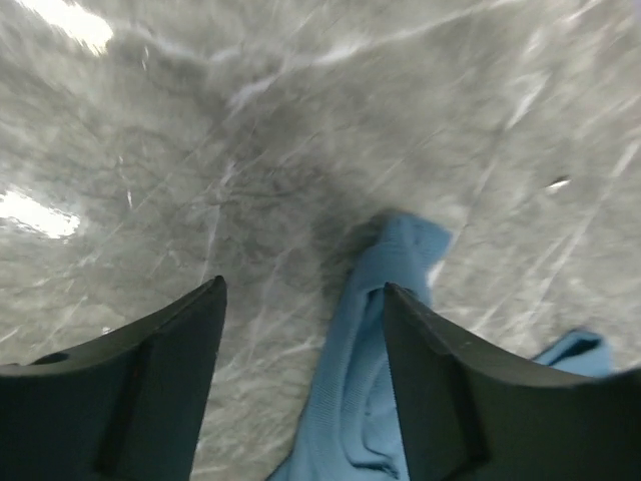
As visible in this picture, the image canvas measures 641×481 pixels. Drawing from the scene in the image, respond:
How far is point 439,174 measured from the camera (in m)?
0.201

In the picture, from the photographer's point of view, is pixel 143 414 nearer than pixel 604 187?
Yes

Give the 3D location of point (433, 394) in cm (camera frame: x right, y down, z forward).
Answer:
(2.5, 3.3, 8.5)

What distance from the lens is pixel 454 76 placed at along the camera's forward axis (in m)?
0.183

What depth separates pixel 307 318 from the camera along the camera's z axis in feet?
0.677

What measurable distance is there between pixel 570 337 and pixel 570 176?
5.36 inches

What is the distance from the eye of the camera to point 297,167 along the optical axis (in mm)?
173

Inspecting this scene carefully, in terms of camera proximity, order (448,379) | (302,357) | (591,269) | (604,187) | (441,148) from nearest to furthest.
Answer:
(448,379)
(441,148)
(302,357)
(604,187)
(591,269)

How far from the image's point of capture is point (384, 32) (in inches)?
6.44

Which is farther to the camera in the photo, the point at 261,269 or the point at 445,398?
the point at 261,269

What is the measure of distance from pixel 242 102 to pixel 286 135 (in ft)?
0.074

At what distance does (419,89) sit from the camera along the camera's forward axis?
179 mm

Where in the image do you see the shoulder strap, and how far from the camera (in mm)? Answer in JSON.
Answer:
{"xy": [391, 271], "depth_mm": 187}

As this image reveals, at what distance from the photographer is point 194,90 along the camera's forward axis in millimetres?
147

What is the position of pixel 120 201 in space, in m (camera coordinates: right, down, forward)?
(-0.078, -0.016, 0.153)

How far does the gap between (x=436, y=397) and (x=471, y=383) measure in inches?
0.82

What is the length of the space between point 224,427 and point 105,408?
0.542 ft

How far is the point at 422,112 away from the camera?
18.4 centimetres
